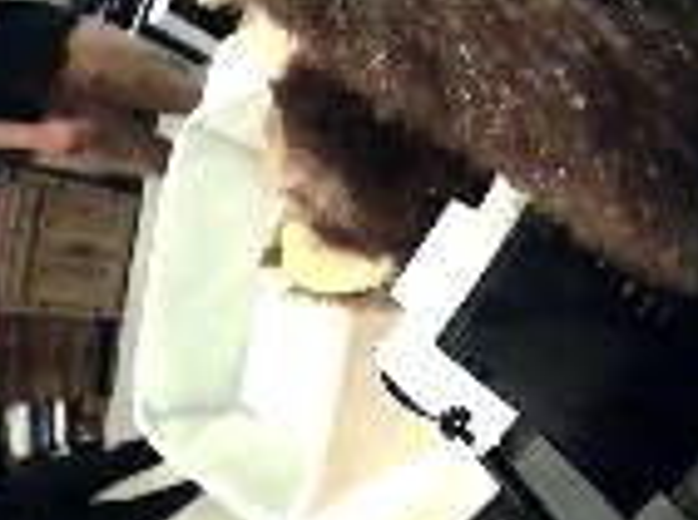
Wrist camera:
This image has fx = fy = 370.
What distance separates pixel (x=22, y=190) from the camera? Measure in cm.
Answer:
That's 159.1cm.
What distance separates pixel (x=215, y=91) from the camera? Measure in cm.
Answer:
That's 61.3cm.
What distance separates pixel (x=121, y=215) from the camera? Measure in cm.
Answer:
That's 210.3cm.
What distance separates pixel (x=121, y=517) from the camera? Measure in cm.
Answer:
That's 93.4cm.
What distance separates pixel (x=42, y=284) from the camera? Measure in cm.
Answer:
That's 168.8cm.
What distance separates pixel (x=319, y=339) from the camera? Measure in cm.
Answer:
That's 41.4cm.
